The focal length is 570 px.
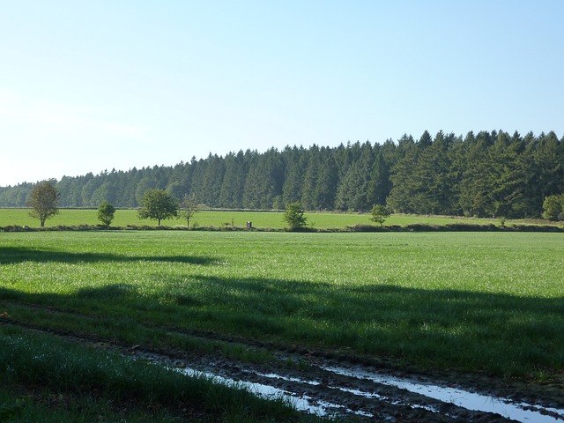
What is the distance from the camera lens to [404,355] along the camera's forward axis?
11.0 meters

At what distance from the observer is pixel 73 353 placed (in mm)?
9289

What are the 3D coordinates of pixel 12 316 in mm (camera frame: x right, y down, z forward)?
(-6711, 2625, 14297)

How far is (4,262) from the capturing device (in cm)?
2897

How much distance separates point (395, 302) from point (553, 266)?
63.1 feet

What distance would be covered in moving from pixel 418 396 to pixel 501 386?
1.66m

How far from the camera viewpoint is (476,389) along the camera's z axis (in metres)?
9.05

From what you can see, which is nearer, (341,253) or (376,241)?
(341,253)

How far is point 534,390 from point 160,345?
6.83 m

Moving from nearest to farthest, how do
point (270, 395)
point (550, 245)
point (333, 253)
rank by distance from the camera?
point (270, 395) < point (333, 253) < point (550, 245)

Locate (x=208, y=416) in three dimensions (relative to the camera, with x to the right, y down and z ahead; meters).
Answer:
(-0.93, 2.60, 7.27)

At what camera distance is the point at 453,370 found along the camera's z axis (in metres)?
10.1

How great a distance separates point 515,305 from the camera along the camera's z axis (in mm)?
16297

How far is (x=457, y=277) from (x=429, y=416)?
17767mm

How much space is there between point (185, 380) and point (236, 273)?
16.2 metres

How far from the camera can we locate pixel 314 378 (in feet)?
30.7

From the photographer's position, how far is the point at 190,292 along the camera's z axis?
1788cm

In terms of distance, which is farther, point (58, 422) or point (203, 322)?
point (203, 322)

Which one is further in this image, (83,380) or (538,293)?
(538,293)

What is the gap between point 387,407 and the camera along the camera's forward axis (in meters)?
7.89

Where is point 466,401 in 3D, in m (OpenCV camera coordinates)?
(2.71, 2.79, 8.42)

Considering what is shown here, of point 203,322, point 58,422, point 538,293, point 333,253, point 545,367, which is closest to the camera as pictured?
point 58,422

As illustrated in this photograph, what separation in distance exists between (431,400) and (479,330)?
490cm
